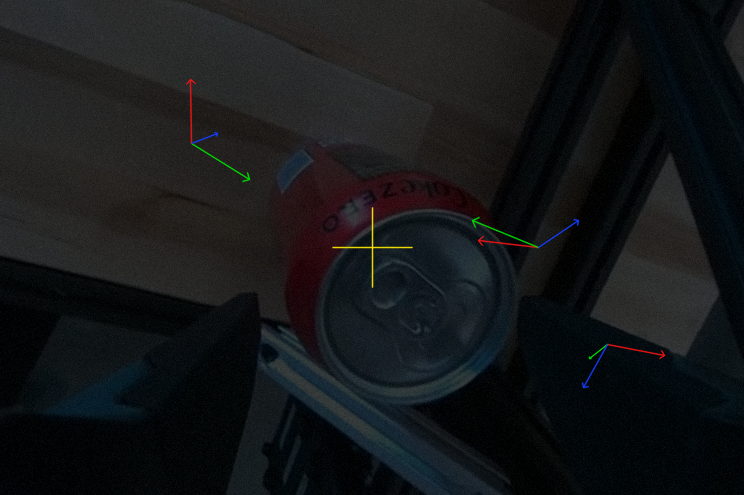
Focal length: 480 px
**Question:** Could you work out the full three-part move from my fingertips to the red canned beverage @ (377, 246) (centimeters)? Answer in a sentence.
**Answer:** Along the gripper's own axes, the red canned beverage @ (377, 246) is offset from the fingertips by 0.5 cm left, 1.2 cm up and 1.2 cm forward.

